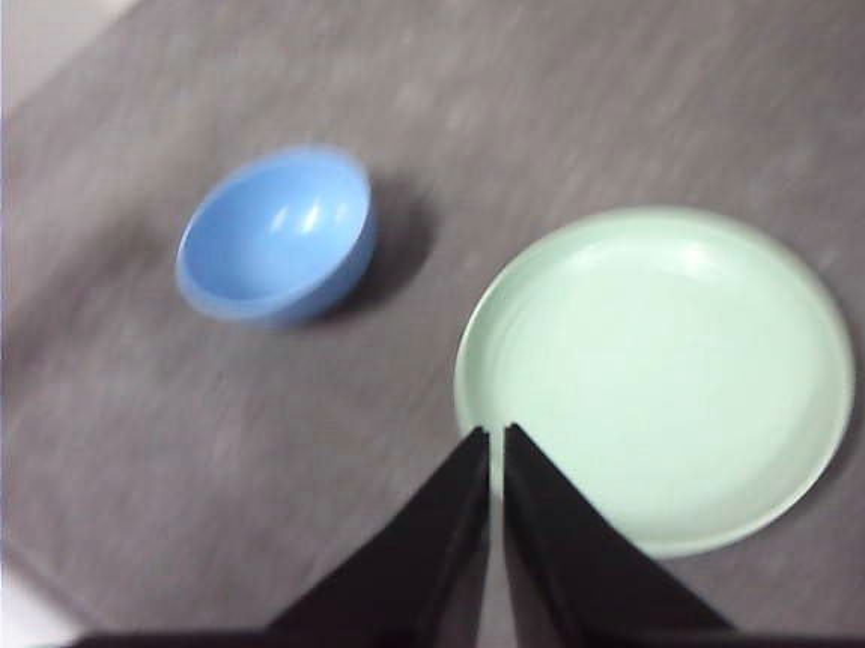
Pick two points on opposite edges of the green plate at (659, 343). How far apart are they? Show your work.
Physical size: about 19.8 cm
Edges: (482, 300), (835, 446)
Size in pixels = sqrt((835 - 482)^2 + (446 - 300)^2) = 382 px
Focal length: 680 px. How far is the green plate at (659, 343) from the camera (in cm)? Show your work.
Depth = focal length * physical size / size in pixels = 680 * 19.8 / 382 = 35.2 cm
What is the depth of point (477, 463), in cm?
10.5
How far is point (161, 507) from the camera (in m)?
0.41
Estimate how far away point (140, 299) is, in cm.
51.9
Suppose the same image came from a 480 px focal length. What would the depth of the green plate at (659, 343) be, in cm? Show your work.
Depth = focal length * physical size / size in pixels = 480 * 19.8 / 382 = 24.9 cm
